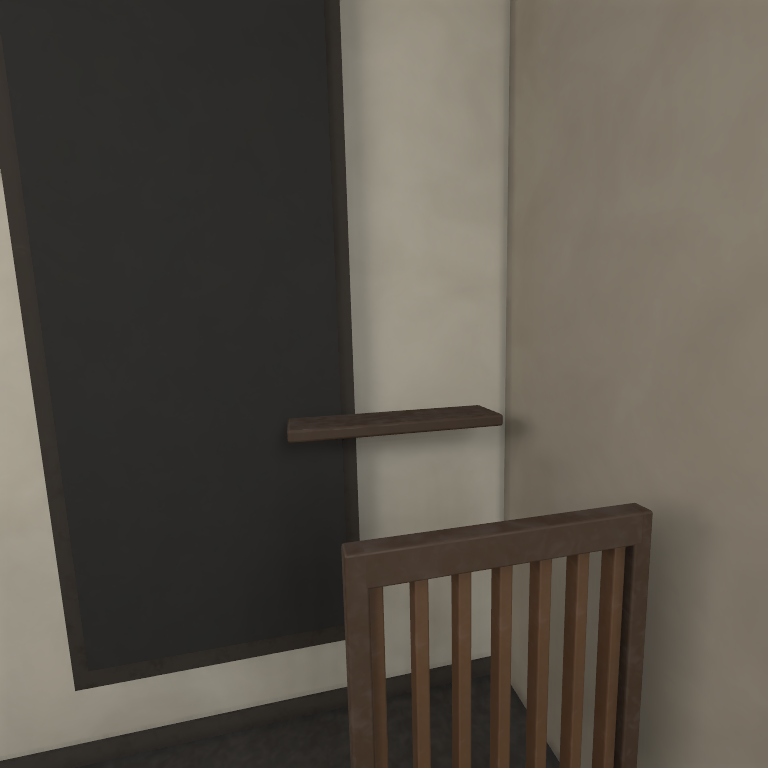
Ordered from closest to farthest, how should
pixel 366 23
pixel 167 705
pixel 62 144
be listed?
pixel 62 144, pixel 366 23, pixel 167 705

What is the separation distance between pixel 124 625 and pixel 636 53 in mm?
2163

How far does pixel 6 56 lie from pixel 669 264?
1.761 m

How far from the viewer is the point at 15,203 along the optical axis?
3.797 feet

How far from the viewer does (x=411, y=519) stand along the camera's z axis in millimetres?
1632

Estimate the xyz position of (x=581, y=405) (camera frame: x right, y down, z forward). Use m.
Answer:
(0.582, 0.063, 1.218)

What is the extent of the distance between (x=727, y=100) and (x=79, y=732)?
8.360ft

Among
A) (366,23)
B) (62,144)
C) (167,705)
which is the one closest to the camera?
(62,144)

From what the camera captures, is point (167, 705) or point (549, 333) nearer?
point (549, 333)

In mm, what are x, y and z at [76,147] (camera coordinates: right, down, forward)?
(-866, -666, 1164)

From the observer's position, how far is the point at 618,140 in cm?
103.1

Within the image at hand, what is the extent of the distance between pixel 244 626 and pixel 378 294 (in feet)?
4.142

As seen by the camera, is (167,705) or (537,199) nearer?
(537,199)

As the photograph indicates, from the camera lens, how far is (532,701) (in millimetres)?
739

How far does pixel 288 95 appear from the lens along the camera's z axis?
1266 millimetres

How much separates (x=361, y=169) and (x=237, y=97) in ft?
1.390

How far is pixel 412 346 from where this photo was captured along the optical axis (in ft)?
5.066

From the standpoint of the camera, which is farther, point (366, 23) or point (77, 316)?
point (366, 23)

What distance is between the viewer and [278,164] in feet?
4.214

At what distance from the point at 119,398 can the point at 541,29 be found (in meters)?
1.750

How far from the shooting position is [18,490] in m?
1.317

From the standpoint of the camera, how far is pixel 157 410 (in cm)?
129.6

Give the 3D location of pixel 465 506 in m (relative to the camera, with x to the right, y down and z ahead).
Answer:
(0.331, 0.497, 1.677)
